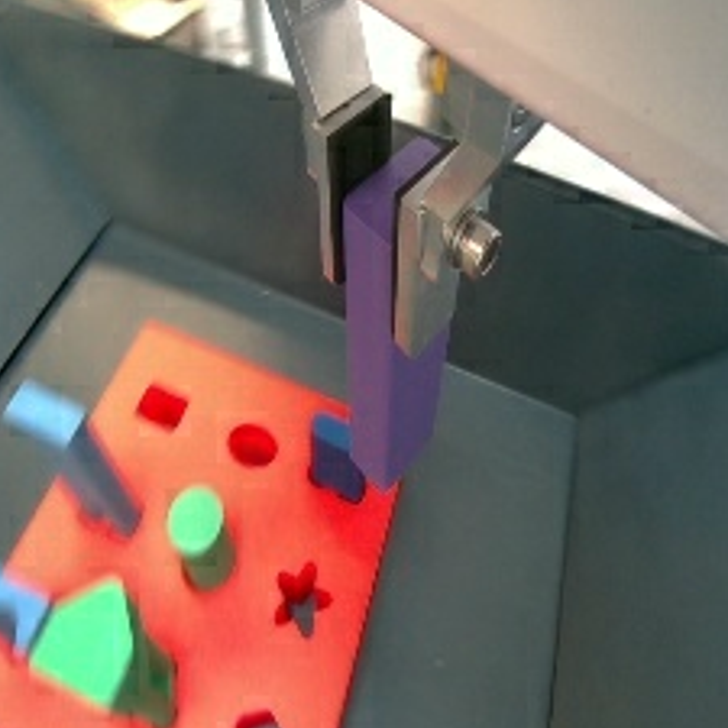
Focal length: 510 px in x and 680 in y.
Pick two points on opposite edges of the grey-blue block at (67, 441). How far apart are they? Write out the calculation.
Physical span ≈ 10.0 cm
Edge pixels: (19, 387), (138, 520)
Span in pixels = √((138 − 19)² + (520 − 387)²) = 178 px
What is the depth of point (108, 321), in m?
0.47
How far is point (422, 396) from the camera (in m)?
0.19
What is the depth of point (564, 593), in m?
0.39
